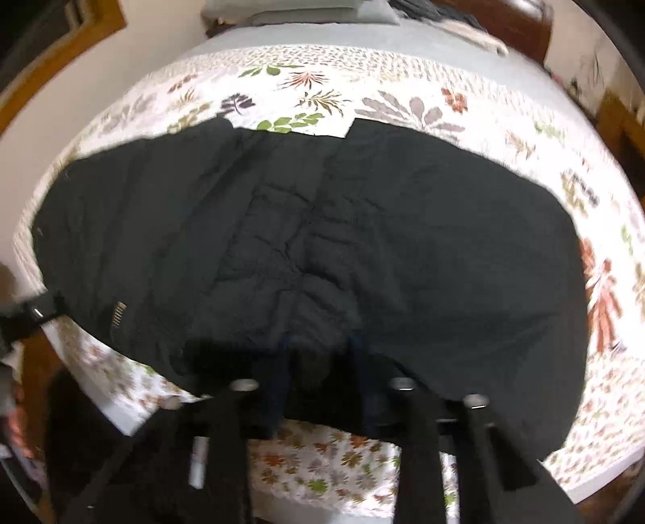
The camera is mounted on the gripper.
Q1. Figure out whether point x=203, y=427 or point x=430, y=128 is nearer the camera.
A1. Point x=203, y=427.

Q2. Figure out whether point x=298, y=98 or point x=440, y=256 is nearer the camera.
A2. Point x=440, y=256.

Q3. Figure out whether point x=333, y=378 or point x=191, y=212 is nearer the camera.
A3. Point x=333, y=378.

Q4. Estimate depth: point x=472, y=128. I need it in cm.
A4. 27.5cm.

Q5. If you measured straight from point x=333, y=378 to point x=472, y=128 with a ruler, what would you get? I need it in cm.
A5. 38.8cm.

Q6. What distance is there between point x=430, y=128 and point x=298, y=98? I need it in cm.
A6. 20.6cm.

